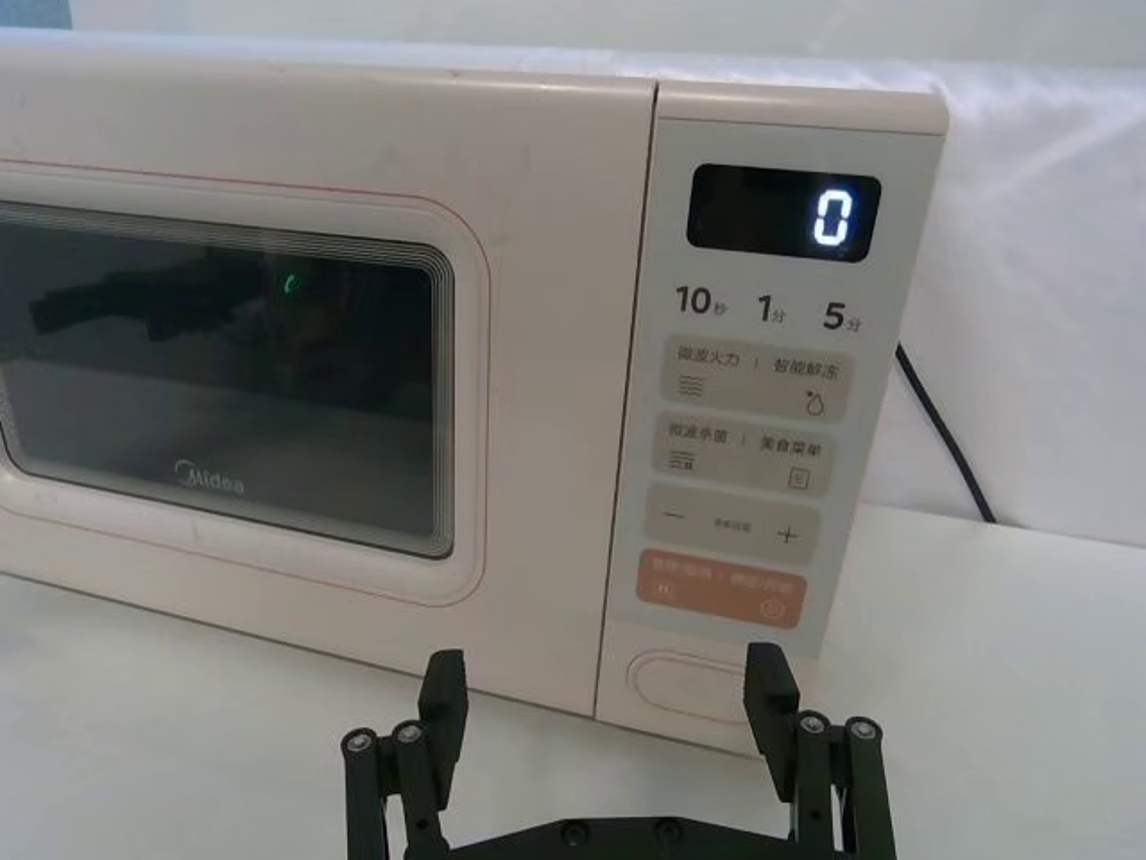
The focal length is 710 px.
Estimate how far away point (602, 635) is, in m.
0.28
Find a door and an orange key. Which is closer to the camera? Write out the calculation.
Door: at (213, 368), depth ≈ 28.5 cm
Orange key: at (722, 584), depth ≈ 25.4 cm
Compare the depths: 25.4 < 28.5
Answer: orange key
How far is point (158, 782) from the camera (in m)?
0.26
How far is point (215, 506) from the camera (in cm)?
31.2
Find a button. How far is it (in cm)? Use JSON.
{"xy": [692, 681], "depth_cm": 27.2}
